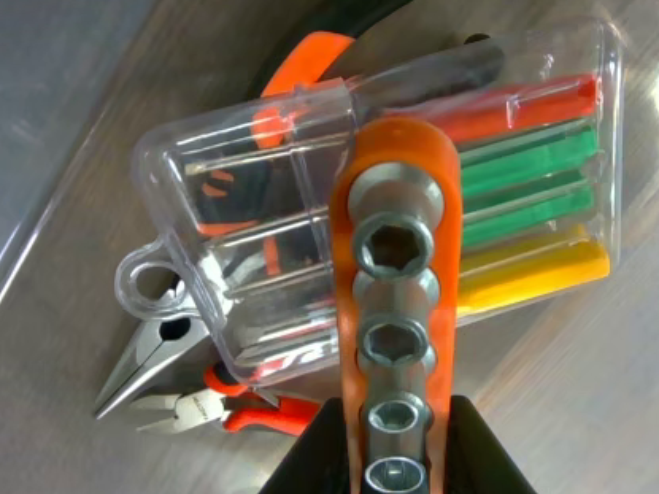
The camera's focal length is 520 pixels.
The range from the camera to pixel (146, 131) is 15 centimetres.
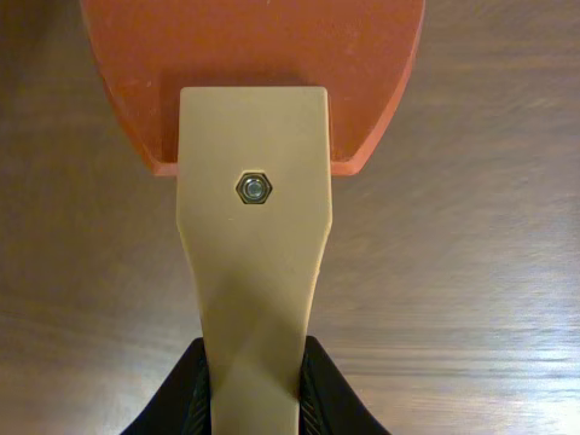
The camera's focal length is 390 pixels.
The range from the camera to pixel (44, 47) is 23 centimetres.
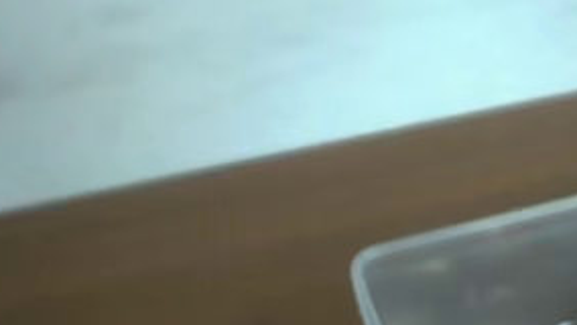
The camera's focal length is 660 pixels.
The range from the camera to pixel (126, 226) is 61 centimetres.
